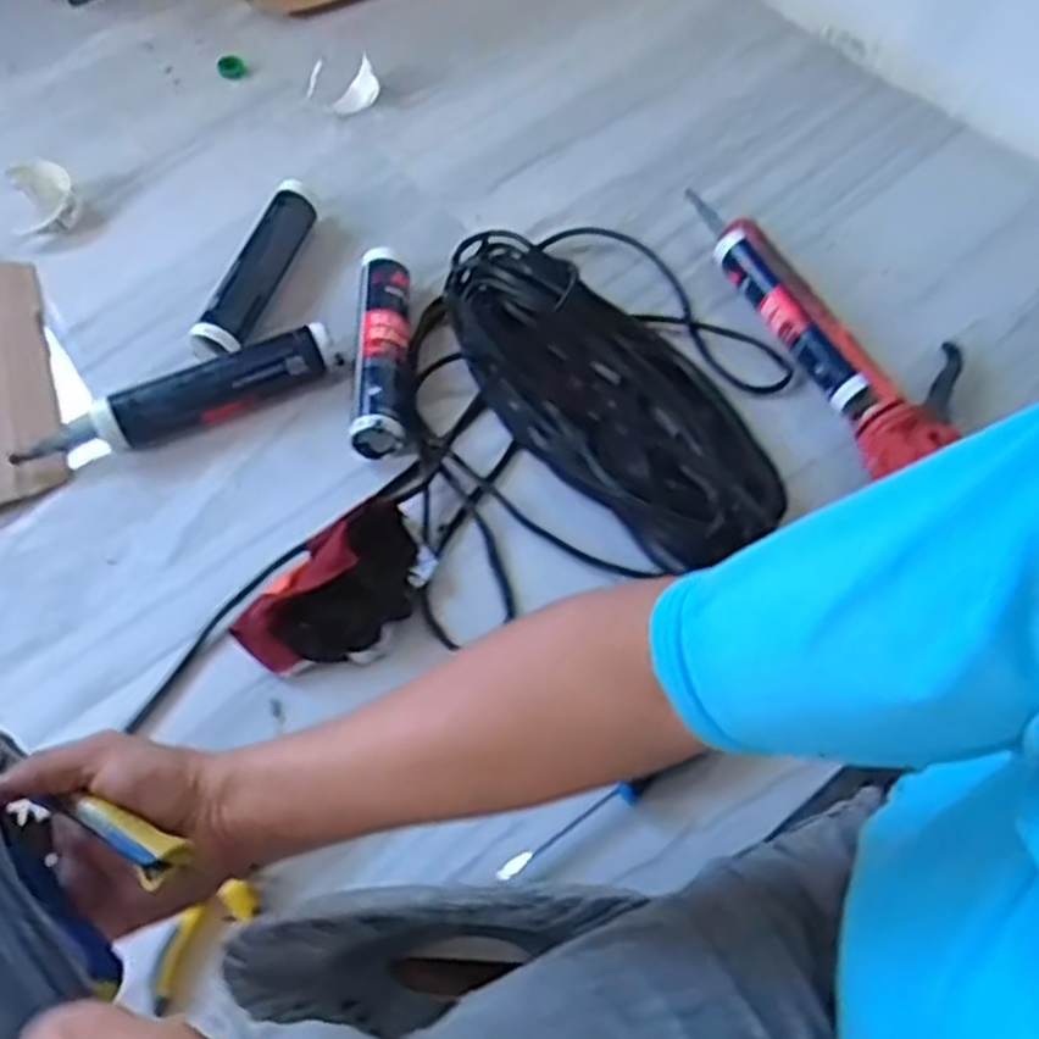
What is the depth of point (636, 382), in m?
0.78
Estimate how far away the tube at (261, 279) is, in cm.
87.8
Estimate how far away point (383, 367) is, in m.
0.81
